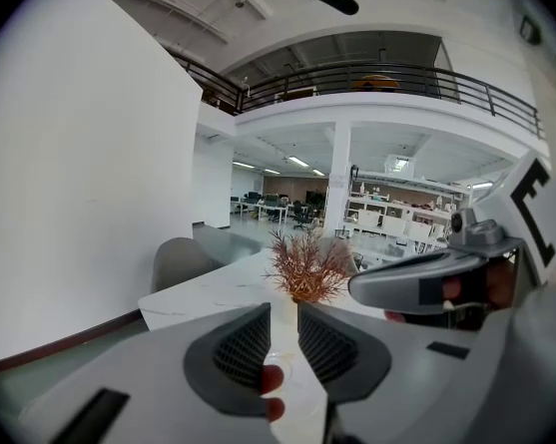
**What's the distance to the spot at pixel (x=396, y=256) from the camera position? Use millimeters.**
1954

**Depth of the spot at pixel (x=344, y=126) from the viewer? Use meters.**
1.96

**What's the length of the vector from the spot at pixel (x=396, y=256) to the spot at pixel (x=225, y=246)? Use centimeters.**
299

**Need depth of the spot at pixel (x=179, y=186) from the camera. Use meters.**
1.11

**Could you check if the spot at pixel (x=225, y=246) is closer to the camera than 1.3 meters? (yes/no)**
No

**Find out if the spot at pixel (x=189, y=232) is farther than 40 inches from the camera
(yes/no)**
Yes

